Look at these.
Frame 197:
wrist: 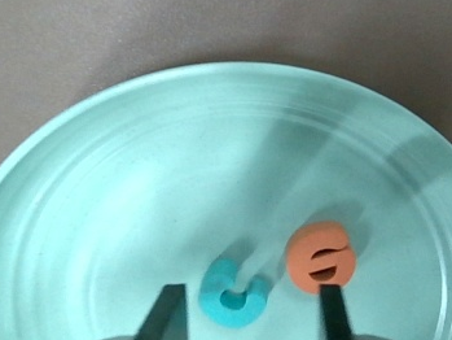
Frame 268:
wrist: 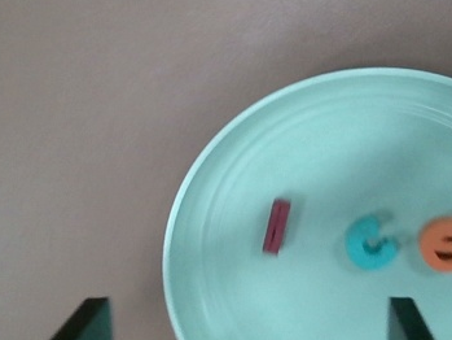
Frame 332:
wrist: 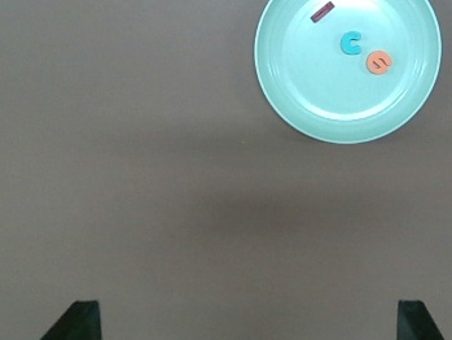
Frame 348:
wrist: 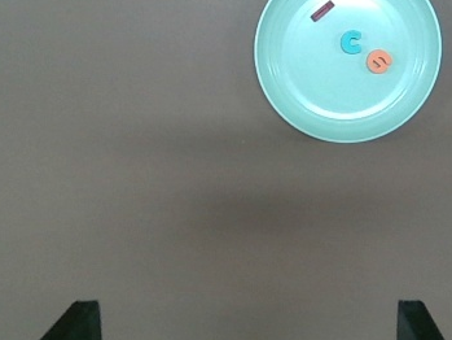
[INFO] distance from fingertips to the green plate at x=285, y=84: 40.1 cm
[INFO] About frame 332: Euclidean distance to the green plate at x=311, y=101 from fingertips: 40.6 cm
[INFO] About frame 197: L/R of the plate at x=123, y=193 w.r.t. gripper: left
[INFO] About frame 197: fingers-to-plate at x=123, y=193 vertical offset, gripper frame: up: 3.6 cm
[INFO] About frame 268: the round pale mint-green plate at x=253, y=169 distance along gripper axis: 7.7 cm
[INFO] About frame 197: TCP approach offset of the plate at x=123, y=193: 1.3 cm
